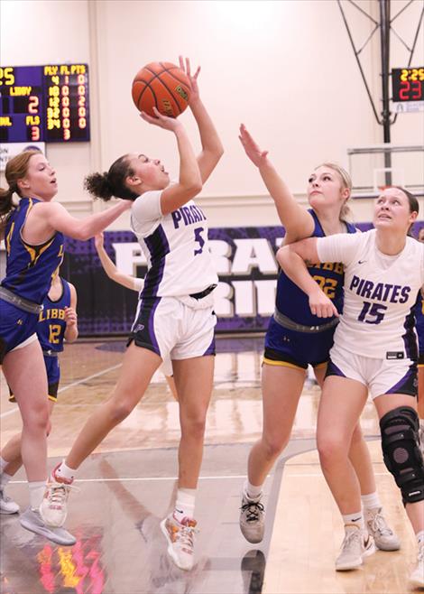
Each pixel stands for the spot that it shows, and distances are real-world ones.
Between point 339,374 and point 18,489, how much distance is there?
9.17ft

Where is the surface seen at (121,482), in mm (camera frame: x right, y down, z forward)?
(-610, 1248, 6043)

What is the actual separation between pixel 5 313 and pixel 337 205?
1.78 meters

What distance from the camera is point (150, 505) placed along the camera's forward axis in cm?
543

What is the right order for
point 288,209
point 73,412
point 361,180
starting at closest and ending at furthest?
point 288,209
point 73,412
point 361,180

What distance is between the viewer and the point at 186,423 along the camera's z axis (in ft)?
14.3

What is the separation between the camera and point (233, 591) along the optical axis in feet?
13.1

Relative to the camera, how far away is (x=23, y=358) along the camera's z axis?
4688 millimetres

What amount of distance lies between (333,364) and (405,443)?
1.65 feet

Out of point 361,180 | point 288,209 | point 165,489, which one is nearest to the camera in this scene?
point 288,209

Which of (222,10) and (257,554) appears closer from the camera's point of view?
(257,554)

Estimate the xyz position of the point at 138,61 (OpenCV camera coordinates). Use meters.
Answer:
(-1.43, -4.58, 17.48)

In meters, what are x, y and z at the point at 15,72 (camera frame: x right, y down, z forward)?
(-3.67, -4.19, 16.78)

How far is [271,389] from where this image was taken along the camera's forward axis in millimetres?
4391

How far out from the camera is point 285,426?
4426mm

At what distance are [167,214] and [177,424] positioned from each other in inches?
161

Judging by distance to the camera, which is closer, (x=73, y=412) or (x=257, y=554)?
(x=257, y=554)

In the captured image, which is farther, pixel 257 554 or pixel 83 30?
pixel 83 30

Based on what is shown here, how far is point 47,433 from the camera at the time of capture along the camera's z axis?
16.4 feet

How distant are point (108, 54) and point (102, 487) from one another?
514 inches

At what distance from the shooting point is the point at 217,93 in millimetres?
17359

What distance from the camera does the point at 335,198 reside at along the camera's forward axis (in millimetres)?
4383

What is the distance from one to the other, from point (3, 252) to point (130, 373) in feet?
47.3
